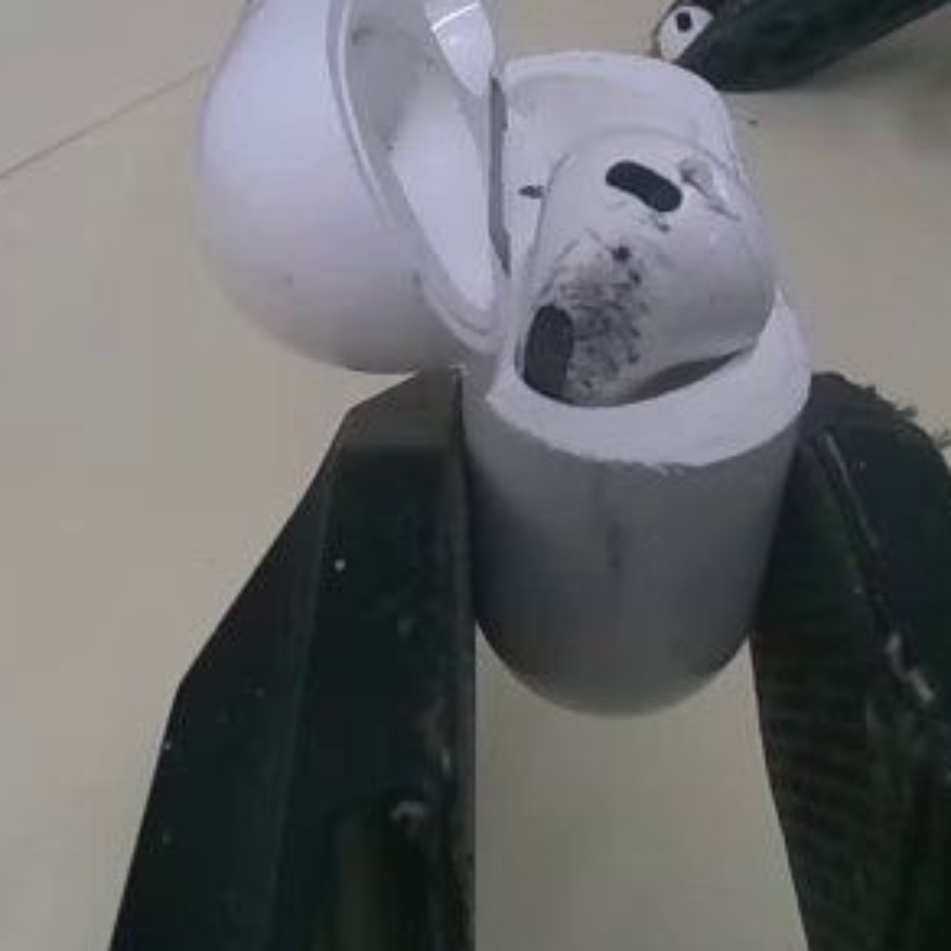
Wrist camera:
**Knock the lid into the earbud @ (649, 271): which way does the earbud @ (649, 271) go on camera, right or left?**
right

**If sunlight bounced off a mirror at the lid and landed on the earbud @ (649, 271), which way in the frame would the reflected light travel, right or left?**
right

